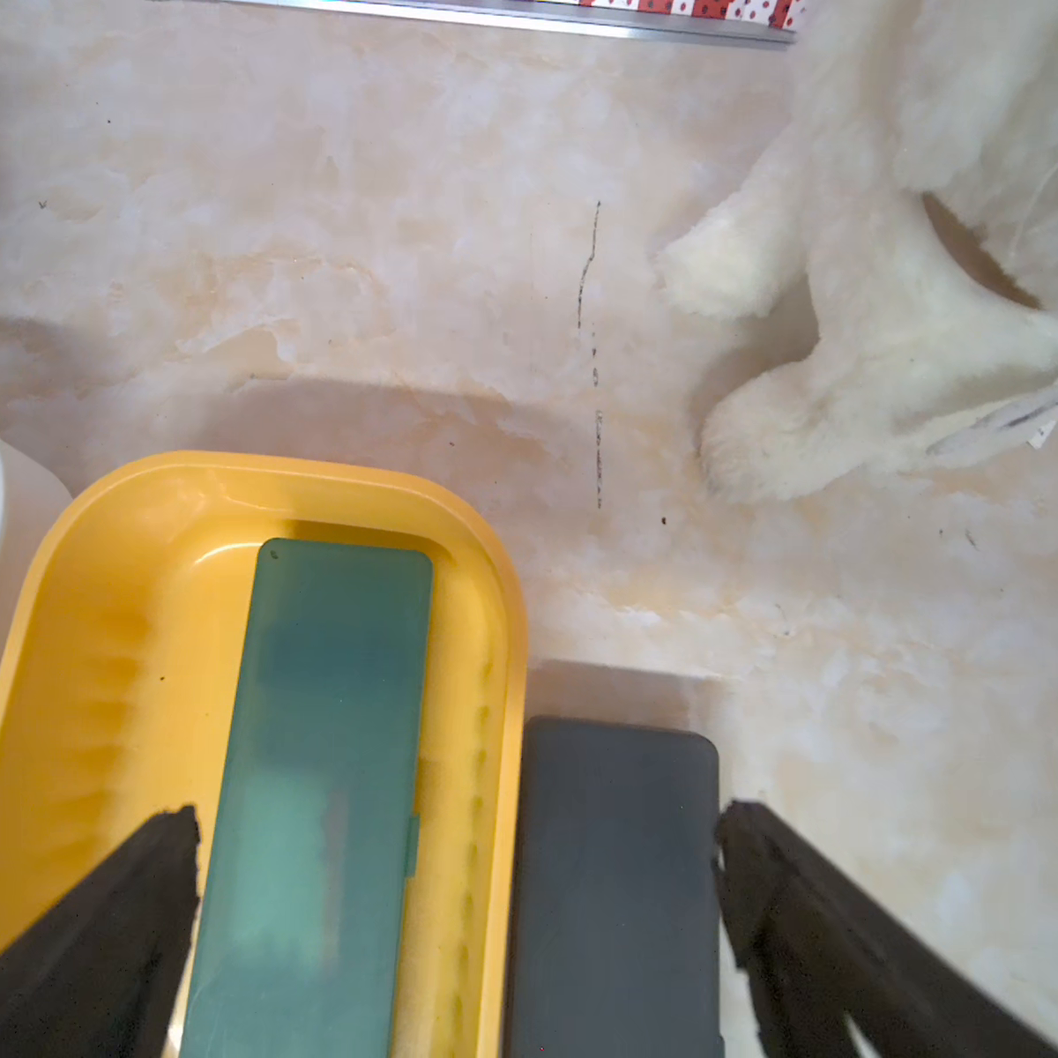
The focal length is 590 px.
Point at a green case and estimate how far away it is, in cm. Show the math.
Pixel: (313, 857)
Opposite edges: (220, 794), (414, 819)
Span in the image = √((414 − 220)² + (819 − 794)²) = 196 px
Actual span ≈ 6.9 cm
Depth = focal length × actual span / span in the image = 590 × 6.9 / 196 = 20.8 cm
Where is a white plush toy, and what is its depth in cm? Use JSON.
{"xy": [1018, 185], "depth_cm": 12.3}
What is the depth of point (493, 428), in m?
0.272
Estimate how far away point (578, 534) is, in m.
0.259
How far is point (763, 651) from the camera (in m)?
0.246
